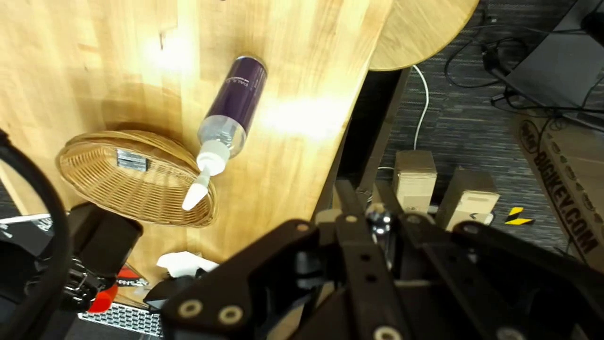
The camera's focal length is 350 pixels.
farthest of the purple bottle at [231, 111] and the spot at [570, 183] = The spot at [570, 183]
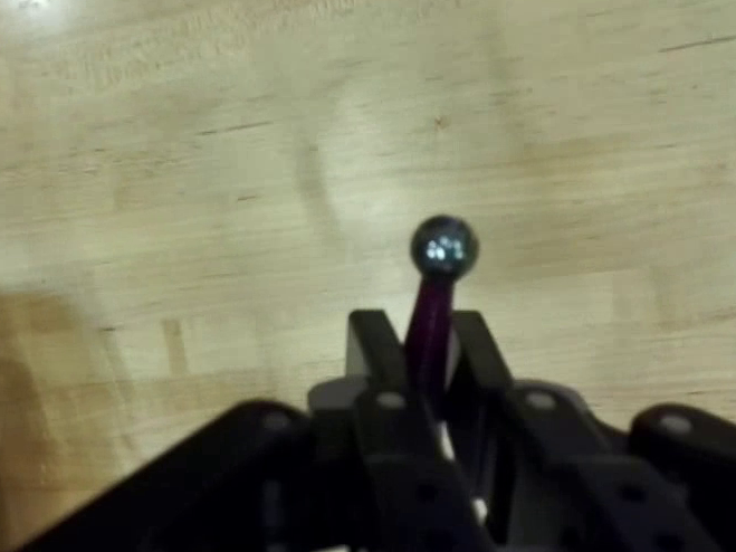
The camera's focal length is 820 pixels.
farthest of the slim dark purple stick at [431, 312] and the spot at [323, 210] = The spot at [323, 210]
